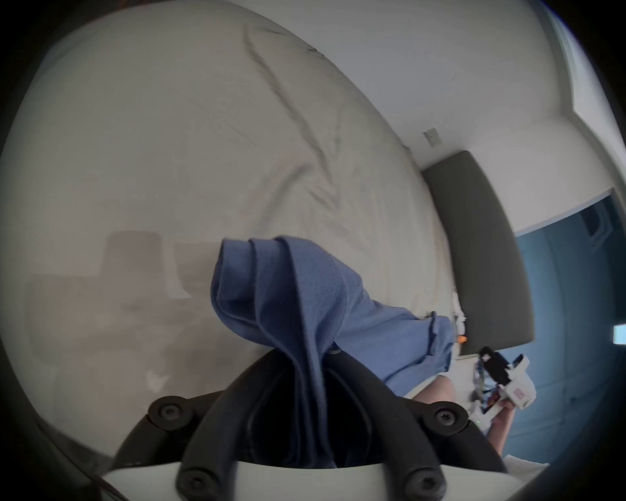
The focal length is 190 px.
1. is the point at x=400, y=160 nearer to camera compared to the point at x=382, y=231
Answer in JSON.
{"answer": false}
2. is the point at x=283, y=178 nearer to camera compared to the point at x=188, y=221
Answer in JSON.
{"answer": false}
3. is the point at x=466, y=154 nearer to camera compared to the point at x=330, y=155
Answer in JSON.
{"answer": false}
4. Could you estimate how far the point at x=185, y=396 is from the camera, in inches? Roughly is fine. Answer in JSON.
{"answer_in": 4}
